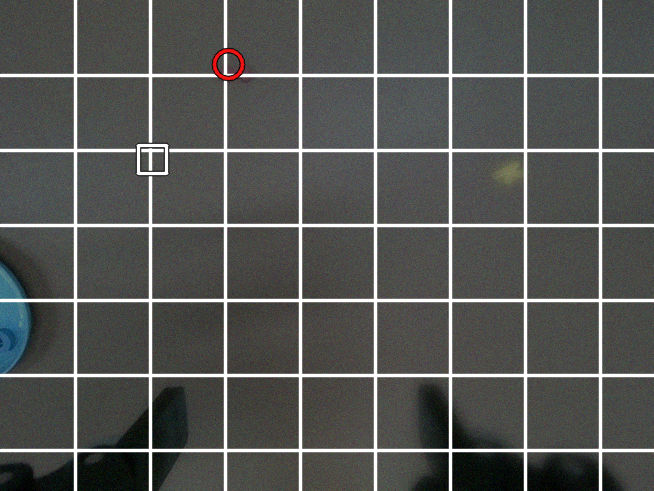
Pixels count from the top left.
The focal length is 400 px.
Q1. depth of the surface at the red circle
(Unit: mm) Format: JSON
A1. {"value_mm": 437}

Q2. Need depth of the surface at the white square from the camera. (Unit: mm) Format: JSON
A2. {"value_mm": 460}

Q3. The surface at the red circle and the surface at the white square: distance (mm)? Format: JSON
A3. {"value_mm": 139}

